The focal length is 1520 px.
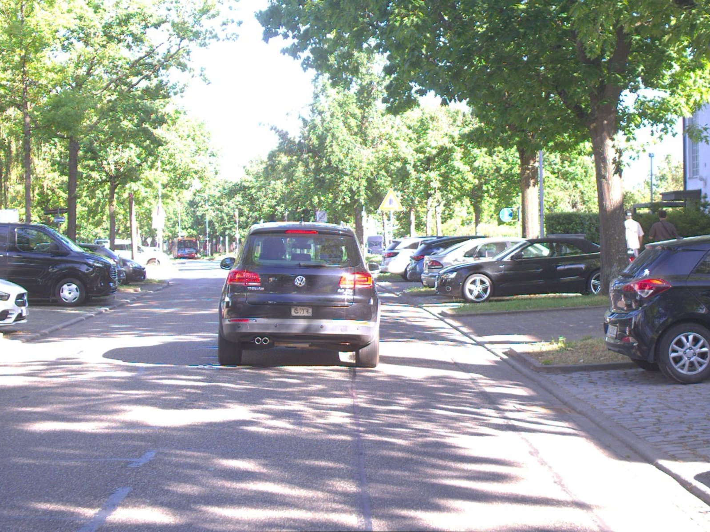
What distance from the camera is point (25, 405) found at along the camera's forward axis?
13537 millimetres

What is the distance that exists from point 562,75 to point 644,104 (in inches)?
69.4

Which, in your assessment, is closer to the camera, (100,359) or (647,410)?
(647,410)

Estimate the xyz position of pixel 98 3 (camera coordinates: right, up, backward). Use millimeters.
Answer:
(-7065, 7180, -41892)

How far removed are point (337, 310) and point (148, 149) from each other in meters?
38.1

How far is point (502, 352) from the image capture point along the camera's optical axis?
20.0 metres

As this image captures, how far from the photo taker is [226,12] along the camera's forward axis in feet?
149

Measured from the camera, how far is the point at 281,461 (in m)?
10.2

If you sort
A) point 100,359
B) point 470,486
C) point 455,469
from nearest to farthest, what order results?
1. point 470,486
2. point 455,469
3. point 100,359

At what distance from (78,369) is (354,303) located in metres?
3.39

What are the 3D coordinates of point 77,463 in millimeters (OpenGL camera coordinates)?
(-1821, -1289, -10007)

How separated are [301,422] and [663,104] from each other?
19958mm

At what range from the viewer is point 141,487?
9.10 m

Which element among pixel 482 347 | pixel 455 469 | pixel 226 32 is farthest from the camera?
pixel 226 32

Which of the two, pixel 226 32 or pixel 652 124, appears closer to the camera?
pixel 652 124

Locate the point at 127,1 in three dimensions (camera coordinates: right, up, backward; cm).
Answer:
(-680, 789, -4549)

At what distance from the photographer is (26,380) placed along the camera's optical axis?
16233 mm

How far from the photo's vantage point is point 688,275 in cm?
1520

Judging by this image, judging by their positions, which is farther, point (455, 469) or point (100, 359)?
point (100, 359)

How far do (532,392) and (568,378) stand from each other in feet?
4.96

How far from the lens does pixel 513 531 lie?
7.83 meters

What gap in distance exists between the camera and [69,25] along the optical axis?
3665cm

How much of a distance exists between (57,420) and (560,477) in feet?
15.1
